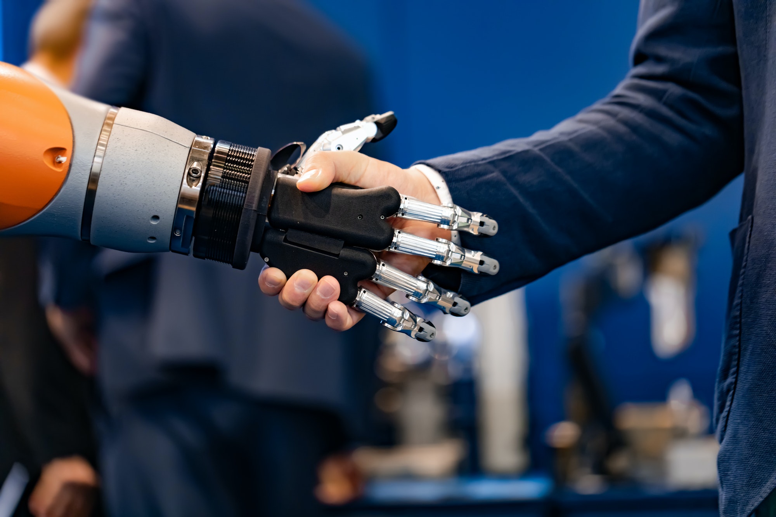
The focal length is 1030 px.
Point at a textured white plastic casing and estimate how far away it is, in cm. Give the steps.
Pixel: (139, 182)
Edges: (125, 251), (154, 116)
Apparent size = √((154 - 125)² + (251 - 116)²) = 138 px
Actual size ≈ 9.8 cm
Distance from the camera = focal length × actual size / apparent size = 1030 × 9.8 / 138 = 73.1 cm
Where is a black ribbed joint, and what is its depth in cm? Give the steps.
Pixel: (222, 201)
Edges: (210, 258), (235, 145)
Apparent size = √((235 - 210)² + (258 - 145)²) = 116 px
Actual size ≈ 8.4 cm
Distance from the camera = focal length × actual size / apparent size = 1030 × 8.4 / 116 = 74.6 cm
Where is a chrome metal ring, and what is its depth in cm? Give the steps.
Pixel: (96, 173)
Edges: (82, 240), (111, 106)
Apparent size = √((111 - 82)² + (240 - 106)²) = 137 px
Actual size ≈ 9.7 cm
Distance from the camera = focal length × actual size / apparent size = 1030 × 9.7 / 137 = 72.9 cm
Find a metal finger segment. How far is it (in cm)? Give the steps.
Pixel: (444, 253)
Edges: (393, 239), (498, 268)
Apparent size = √((498 - 393)² + (268 - 239)²) = 109 px
Actual size ≈ 8.1 cm
Distance from the camera = focal length × actual size / apparent size = 1030 × 8.1 / 109 = 76.5 cm
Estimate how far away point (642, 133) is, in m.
0.854
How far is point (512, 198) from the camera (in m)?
0.822
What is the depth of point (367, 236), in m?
0.750
